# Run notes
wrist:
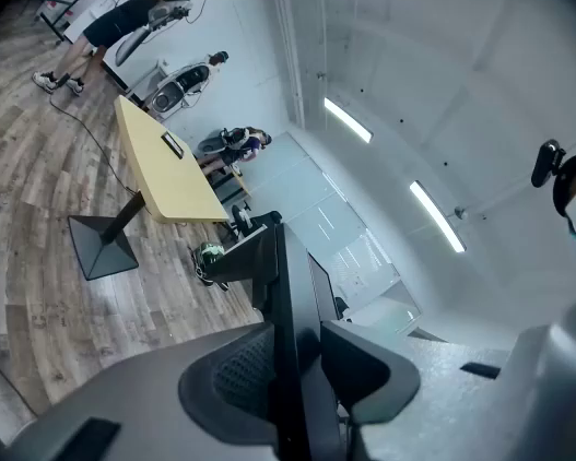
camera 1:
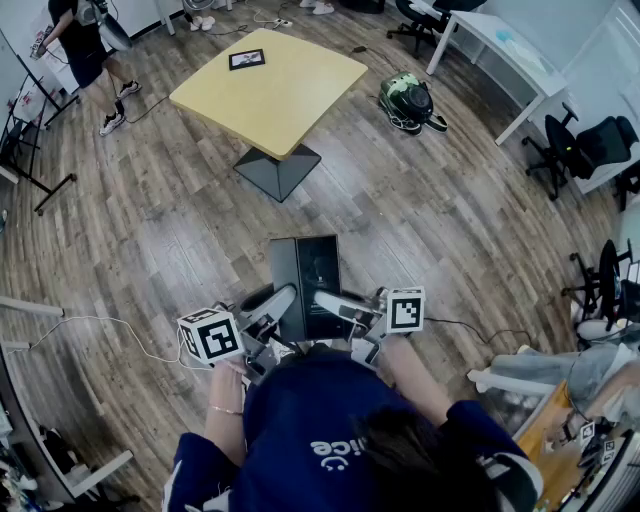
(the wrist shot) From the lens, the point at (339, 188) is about 11.3 feet away.
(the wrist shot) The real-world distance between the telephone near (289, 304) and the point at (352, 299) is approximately 10.8 feet.
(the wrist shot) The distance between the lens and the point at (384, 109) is 8.0 feet.
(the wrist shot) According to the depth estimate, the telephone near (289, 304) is 0.3 feet from the camera.
